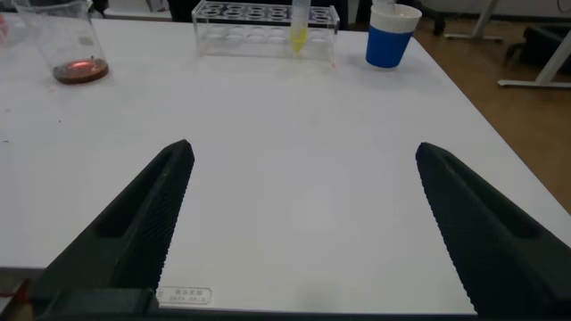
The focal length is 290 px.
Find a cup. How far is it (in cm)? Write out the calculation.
Pixel: (393, 26)
Edges: (368, 33), (410, 38)
Size in the image = √((410 − 368)² + (38 − 33)²) = 42 px
Physical size ≈ 6.5 cm
Depth = focal length × physical size / size in the image = 290 × 6.5 / 42 = 44.9 cm
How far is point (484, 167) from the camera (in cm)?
32.9
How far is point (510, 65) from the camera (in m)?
2.314
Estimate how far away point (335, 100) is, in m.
0.420
